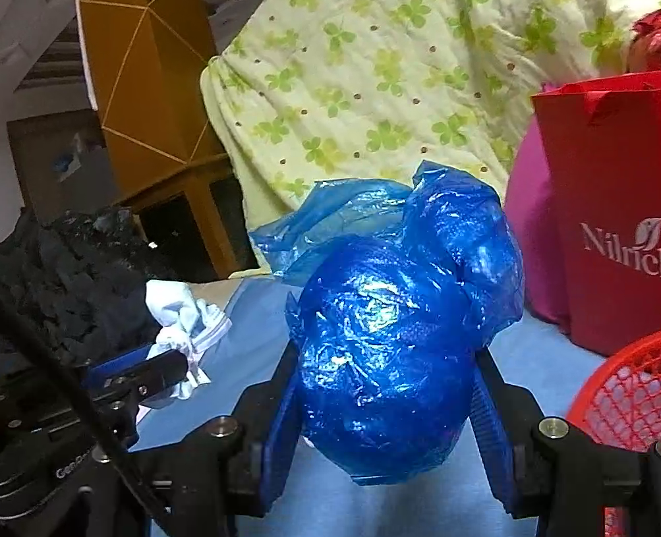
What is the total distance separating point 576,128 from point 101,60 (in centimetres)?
153.5

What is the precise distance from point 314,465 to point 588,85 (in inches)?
21.72

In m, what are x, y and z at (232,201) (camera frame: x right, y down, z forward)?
(-0.344, -0.229, 1.371)

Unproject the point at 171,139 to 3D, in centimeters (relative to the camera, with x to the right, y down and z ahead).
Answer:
(-53.0, -40.8, 120.3)

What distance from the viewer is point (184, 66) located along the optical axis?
48.39 inches

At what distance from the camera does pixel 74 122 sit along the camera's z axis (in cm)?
389.5

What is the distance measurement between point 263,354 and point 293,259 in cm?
70.3

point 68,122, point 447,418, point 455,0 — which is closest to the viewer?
point 447,418

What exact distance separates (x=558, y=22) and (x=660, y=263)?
0.562 m

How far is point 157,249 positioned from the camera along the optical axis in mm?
1294

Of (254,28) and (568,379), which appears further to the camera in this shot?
(254,28)

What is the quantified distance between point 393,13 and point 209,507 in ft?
4.107

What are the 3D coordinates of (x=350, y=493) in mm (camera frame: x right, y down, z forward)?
(15, 243, 389)

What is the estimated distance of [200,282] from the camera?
1.359m

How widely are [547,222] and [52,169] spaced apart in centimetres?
483.1

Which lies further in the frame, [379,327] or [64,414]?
[64,414]

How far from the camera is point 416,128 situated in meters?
1.096

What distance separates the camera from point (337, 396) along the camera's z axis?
0.104 m

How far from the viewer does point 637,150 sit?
0.240 meters

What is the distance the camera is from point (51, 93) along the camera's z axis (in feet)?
11.784

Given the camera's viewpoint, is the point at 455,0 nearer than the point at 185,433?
No

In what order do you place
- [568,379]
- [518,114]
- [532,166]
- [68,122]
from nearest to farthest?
[568,379] < [532,166] < [518,114] < [68,122]

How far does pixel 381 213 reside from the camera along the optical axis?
14.2 cm
